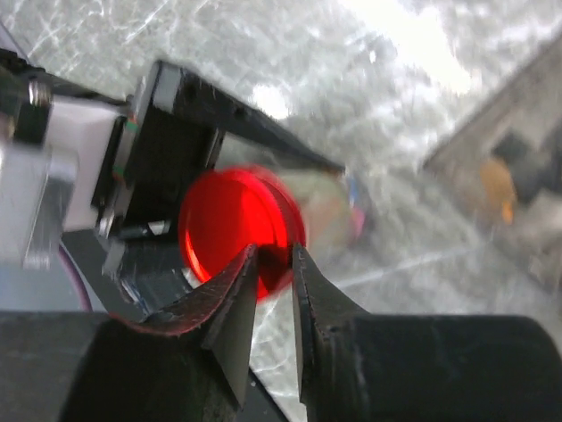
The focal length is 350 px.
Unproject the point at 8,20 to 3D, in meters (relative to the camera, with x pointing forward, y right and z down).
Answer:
(0.434, -0.335, -0.235)

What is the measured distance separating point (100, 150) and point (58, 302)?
1.281 feet

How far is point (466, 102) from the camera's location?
21.1 centimetres

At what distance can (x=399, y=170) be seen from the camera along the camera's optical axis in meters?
0.235

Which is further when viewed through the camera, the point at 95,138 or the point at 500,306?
the point at 500,306

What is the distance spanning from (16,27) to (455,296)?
0.556m

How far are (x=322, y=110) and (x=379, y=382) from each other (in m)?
0.243

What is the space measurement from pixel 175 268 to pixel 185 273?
0.149 metres

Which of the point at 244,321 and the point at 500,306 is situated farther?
the point at 500,306

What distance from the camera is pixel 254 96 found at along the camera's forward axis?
11.09 inches

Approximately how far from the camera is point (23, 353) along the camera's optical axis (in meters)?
0.032

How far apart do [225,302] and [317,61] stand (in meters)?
0.215

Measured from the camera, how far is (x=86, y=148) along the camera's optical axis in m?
0.157

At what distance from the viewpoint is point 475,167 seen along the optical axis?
0.698 feet

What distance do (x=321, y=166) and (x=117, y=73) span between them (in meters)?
0.258

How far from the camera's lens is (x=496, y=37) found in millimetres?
199

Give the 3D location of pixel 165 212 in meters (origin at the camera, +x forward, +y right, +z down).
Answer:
(0.212, -0.069, 0.001)

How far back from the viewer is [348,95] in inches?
9.65

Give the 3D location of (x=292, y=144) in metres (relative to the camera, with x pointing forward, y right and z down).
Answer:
(0.208, 0.007, -0.040)

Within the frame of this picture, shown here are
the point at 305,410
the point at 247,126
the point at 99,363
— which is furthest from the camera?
the point at 305,410

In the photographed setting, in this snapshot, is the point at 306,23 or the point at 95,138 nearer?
the point at 95,138

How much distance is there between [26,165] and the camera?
0.376 feet

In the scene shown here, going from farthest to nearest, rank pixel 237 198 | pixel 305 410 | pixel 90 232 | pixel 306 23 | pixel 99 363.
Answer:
pixel 90 232 > pixel 305 410 > pixel 306 23 > pixel 237 198 > pixel 99 363
